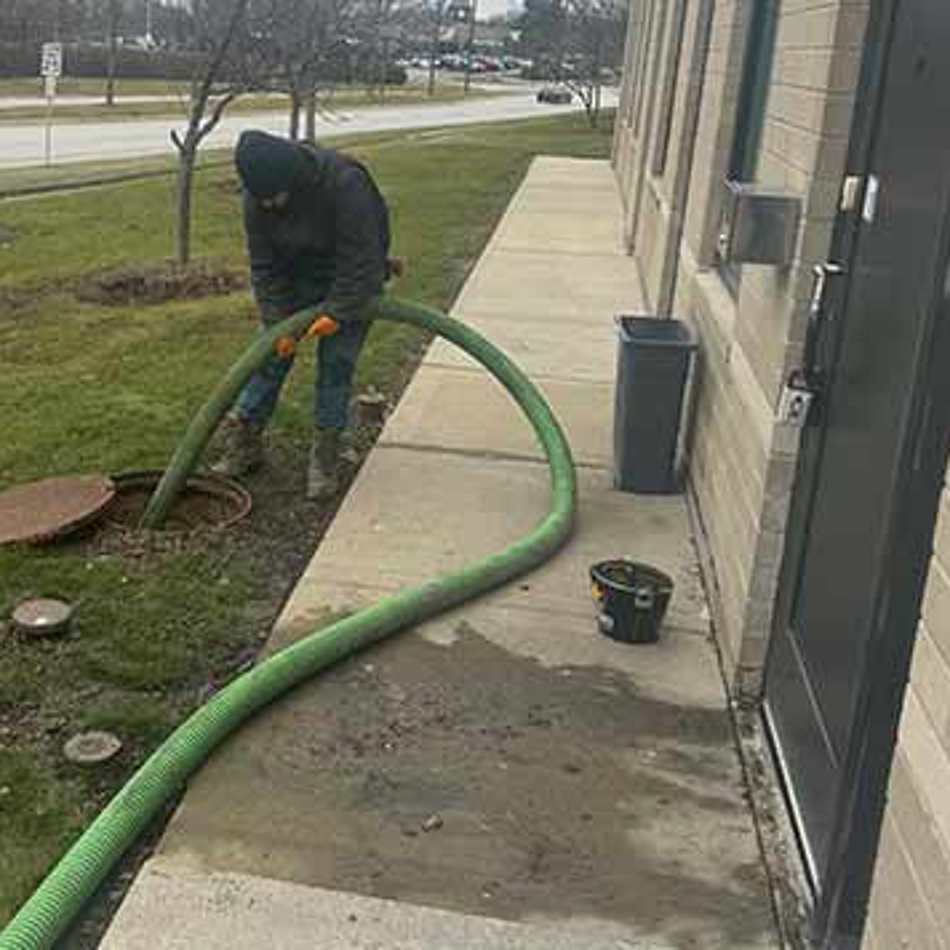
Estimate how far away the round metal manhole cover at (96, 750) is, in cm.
417.2
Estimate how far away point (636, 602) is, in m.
4.957
